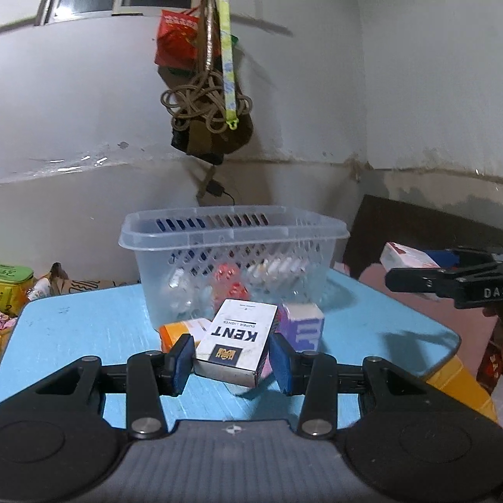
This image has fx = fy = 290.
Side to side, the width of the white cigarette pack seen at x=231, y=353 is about 1.3 inches.
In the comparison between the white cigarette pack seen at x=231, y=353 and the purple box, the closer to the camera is the white cigarette pack.
